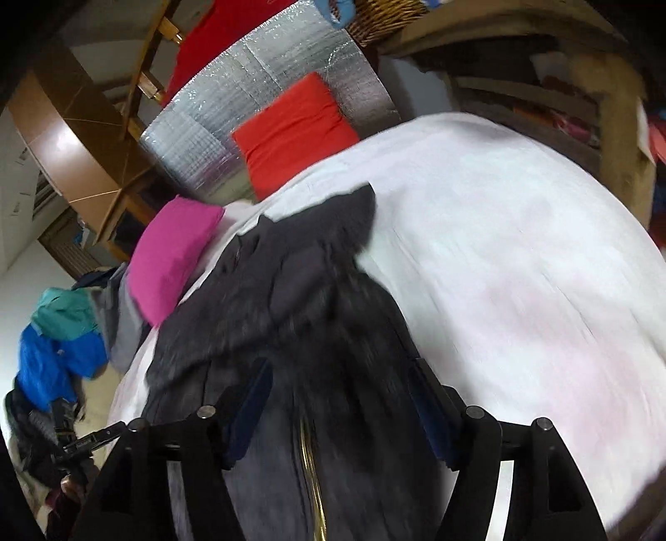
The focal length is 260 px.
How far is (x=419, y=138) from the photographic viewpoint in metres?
0.40

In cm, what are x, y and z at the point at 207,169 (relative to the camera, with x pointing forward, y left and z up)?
(90.5, 55.7, 53.2)

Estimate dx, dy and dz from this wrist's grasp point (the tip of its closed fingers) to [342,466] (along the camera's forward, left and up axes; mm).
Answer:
(16, -3, -81)

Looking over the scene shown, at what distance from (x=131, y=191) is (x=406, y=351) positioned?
1.18 m

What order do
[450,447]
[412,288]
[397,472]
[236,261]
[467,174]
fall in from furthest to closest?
1. [236,261]
2. [467,174]
3. [412,288]
4. [397,472]
5. [450,447]

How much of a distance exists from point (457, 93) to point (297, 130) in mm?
591

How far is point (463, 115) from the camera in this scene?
0.39m

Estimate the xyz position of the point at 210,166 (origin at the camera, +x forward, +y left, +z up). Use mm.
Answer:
(901, 539, 539)

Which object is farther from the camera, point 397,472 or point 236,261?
point 236,261

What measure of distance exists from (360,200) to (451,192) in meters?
0.12

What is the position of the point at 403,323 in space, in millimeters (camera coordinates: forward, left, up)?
(199, -53, -24)

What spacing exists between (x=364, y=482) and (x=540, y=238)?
23.5 centimetres

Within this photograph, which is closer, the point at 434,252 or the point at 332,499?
the point at 332,499

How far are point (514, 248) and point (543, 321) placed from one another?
7.4 cm

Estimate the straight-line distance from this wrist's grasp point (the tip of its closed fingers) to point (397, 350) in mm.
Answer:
70

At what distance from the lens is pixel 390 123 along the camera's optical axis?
74.8 centimetres

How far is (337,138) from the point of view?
630 mm

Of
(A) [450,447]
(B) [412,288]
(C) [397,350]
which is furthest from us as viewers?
(B) [412,288]

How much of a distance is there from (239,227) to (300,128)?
14.27 inches

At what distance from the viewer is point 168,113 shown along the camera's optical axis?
2.200 ft

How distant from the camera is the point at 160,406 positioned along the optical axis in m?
0.30

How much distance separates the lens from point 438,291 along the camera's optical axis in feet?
0.66

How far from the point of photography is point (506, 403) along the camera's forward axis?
120mm

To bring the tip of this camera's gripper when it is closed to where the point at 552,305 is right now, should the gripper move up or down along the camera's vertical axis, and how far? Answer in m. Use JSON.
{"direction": "up", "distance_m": 0.028}

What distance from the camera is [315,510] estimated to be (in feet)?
0.43

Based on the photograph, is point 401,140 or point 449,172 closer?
point 449,172

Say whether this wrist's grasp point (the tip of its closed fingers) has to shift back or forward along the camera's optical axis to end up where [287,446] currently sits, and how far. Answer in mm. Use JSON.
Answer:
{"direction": "forward", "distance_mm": 44}
